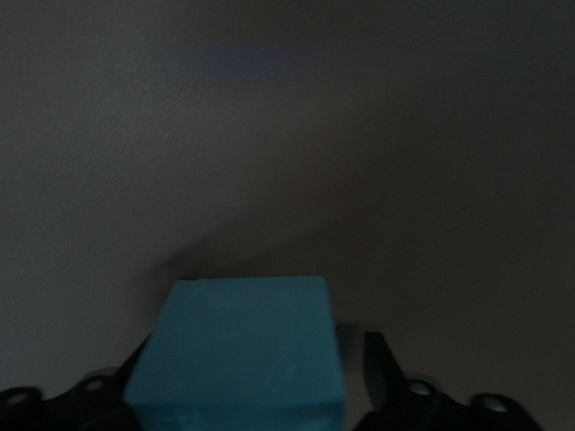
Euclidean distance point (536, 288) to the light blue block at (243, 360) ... 5.2 inches.
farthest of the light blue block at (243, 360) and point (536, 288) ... Point (536, 288).
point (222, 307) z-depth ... 5.0 inches.
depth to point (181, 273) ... 5.7 inches.
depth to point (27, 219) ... 5.3 inches.
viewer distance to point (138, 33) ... 4.2 inches.
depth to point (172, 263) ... 5.6 inches.
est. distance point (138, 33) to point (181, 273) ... 3.5 inches.
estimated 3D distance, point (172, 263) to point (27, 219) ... 2.2 inches.
